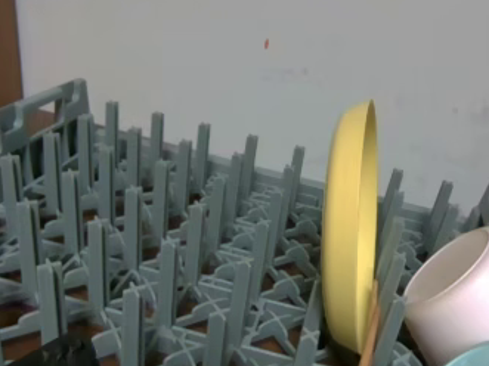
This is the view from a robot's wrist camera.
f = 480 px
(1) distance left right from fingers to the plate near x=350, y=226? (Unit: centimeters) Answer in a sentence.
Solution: The lateral shift required before the jaws line up with the plate near x=350, y=226 is 2.4 cm right.
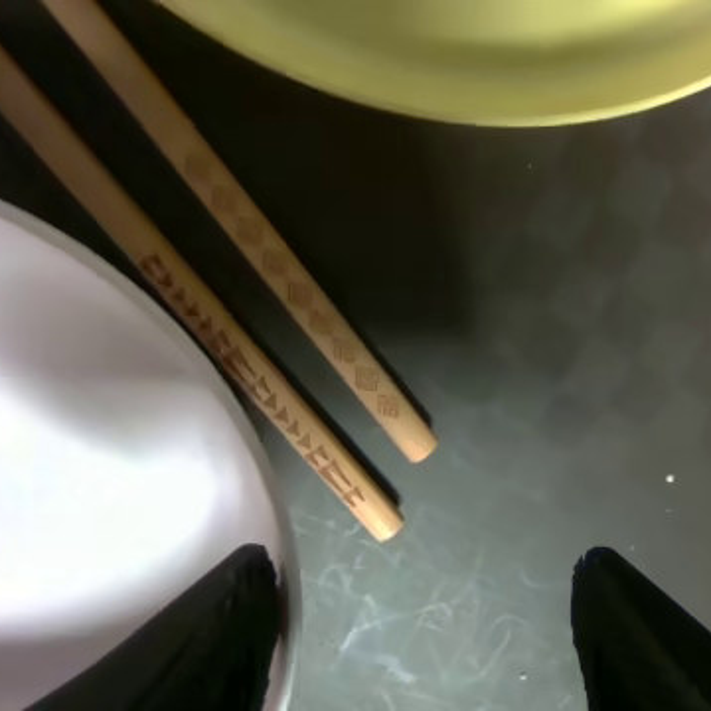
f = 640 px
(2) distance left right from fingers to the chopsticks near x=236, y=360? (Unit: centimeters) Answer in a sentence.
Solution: The lateral shift required before the jaws line up with the chopsticks near x=236, y=360 is 3.4 cm left.
